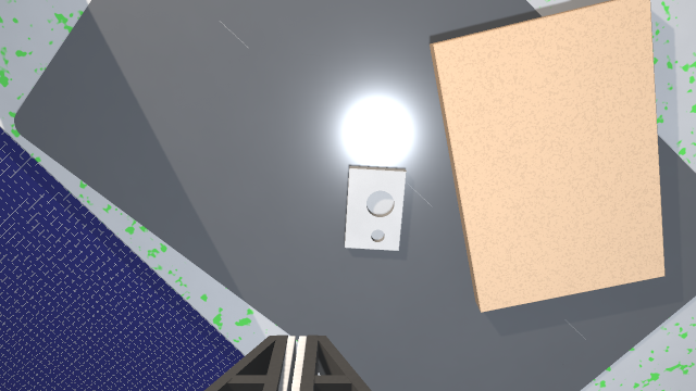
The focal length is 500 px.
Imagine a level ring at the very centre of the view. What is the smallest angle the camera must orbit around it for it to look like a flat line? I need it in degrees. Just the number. 73
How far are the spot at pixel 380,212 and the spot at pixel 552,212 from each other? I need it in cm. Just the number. 14.3
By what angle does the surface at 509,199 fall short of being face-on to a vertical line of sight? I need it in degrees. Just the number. 0
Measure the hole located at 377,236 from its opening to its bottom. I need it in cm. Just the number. 0.6
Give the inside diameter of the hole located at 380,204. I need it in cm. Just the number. 2.4
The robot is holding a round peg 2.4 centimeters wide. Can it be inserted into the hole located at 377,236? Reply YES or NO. NO
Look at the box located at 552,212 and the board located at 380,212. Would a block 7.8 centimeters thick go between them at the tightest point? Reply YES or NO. NO
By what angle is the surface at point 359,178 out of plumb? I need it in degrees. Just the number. 90
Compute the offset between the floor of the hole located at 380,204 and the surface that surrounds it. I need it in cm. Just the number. 0.7
